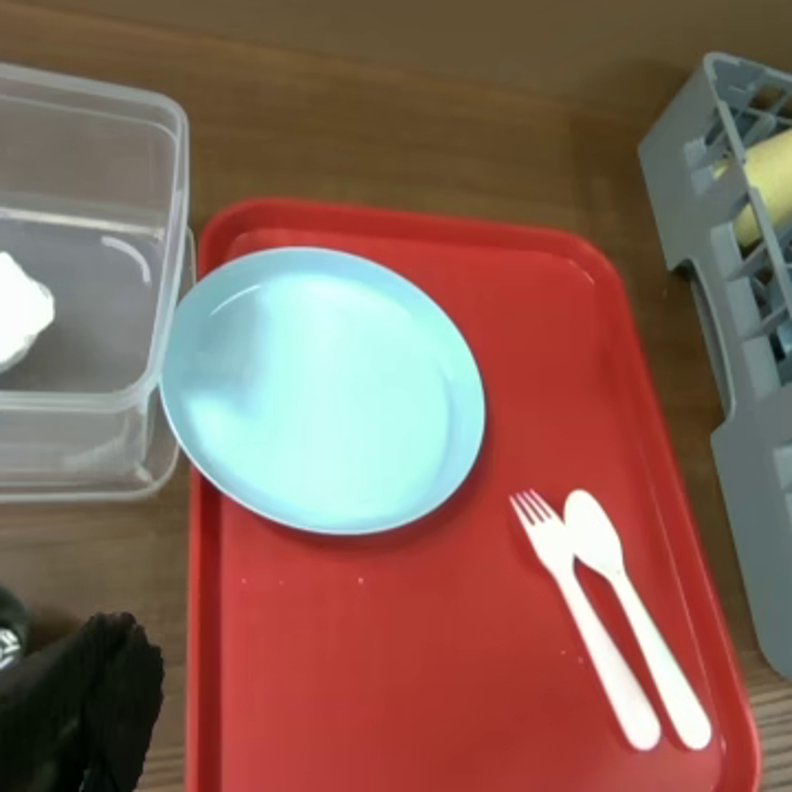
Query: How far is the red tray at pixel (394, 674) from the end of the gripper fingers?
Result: Approximately 11.6 inches
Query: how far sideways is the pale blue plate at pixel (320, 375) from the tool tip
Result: Left: 4.2 inches
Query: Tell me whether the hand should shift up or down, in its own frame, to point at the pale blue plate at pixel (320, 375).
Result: Down
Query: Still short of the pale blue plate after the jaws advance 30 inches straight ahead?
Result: No
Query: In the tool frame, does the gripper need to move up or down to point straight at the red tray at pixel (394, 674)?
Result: Down
